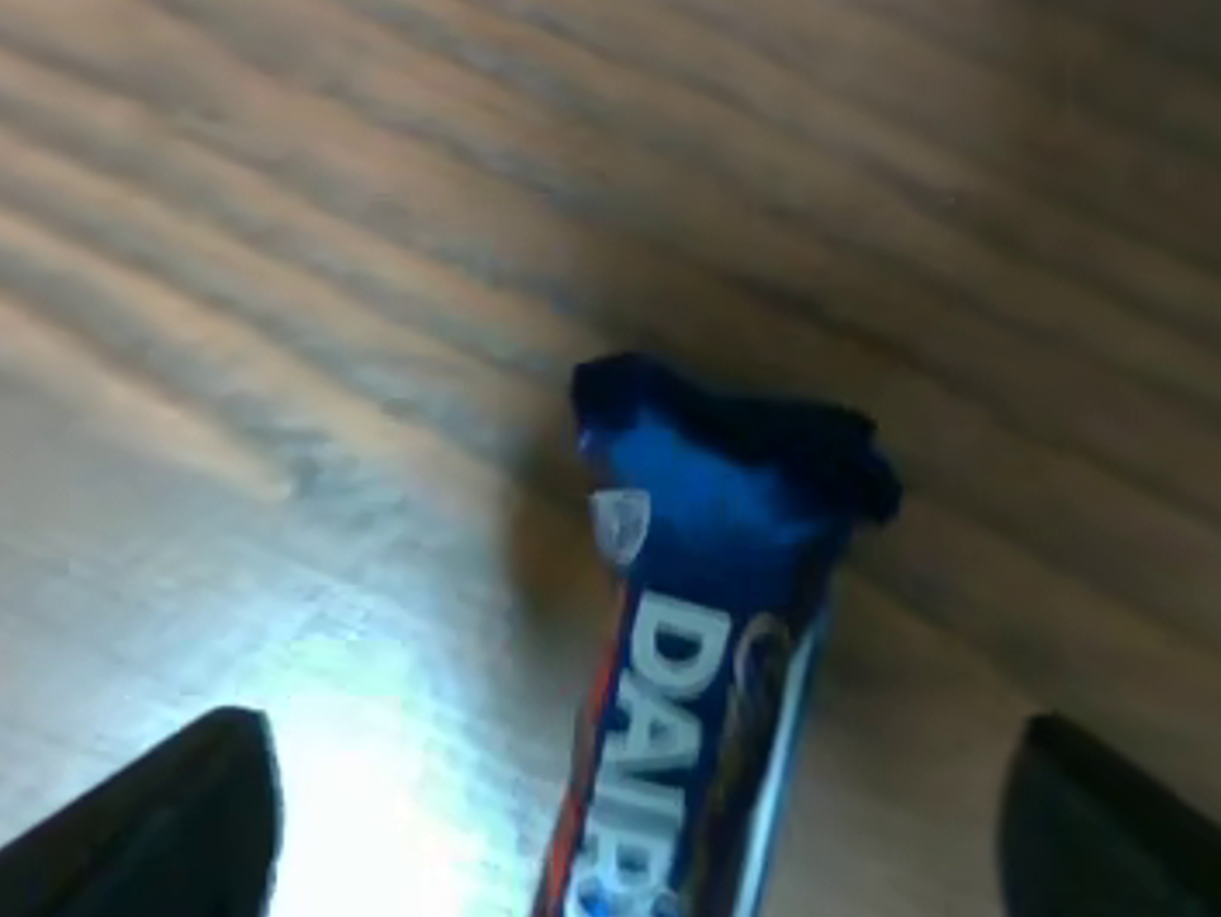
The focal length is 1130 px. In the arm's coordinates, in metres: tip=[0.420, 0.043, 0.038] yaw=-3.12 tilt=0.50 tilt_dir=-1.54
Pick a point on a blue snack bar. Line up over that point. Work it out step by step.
Blue snack bar: pixel (741, 479)
Going straight down, the gripper lands at: (622, 718)
Offset right in the image ≈ 0.013 m
Offset up in the image ≈ 0.025 m
Image right, in the arm's axes = (cos(yaw), sin(yaw)) = (cos(-3.12), sin(-3.12)) = (-1.000, -0.022)
Image up, in the arm's axes = (-sin(yaw), cos(yaw)) = (0.022, -1.000)
Move = offset right × image right + offset up × image up = 0.013 × (-1.000, -0.022) + 0.025 × (0.022, -1.000) = (-0.012, -0.025) m
New position = tip + move = (0.420, 0.043) + (-0.012, -0.025) = (0.408, 0.018) m
Length of the move = √((-0.012)² + (-0.025)²) = 0.028 m
Lined up to begin with (within 0.02 m)? 0.028 ≥ 0.02, so no
